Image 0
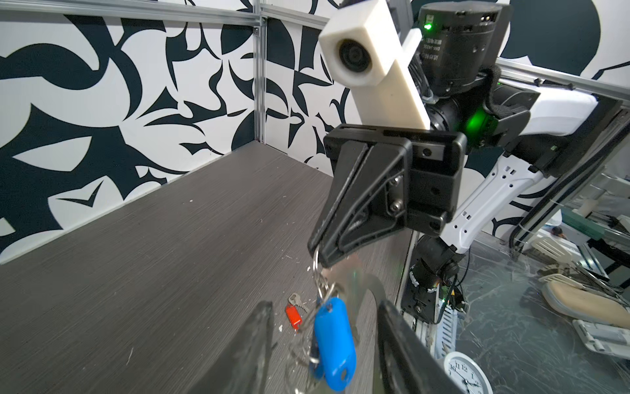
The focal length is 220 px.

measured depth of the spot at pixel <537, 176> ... 14.8 in
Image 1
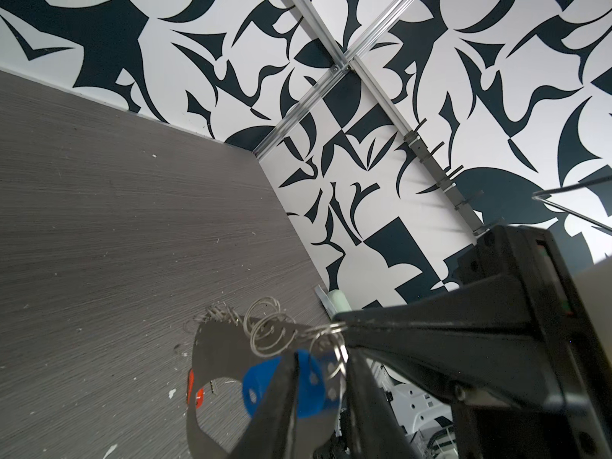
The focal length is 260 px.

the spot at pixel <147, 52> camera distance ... 20.5 in
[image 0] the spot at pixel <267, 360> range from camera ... 3.3 in
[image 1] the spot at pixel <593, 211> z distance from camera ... 21.7 in
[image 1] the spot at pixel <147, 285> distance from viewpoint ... 15.8 in
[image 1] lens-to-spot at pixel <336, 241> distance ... 33.9 in
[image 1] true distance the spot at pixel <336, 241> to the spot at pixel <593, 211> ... 25.4 in
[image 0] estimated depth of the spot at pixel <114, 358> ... 13.9 in
